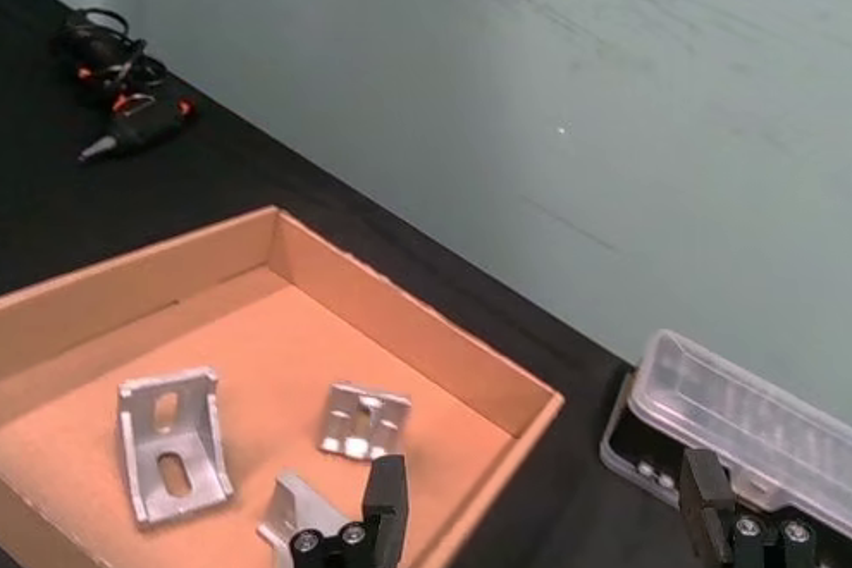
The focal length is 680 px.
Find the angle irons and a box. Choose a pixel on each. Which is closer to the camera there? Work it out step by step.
Angle irons: at (172, 443), depth ≈ 28.1 cm
Box: at (427, 331), depth ≈ 37.3 cm
Depths: 28.1 < 37.3
Closer to the camera: angle irons
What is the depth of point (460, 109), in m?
0.783
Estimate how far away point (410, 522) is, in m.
0.296
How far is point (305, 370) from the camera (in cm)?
35.0
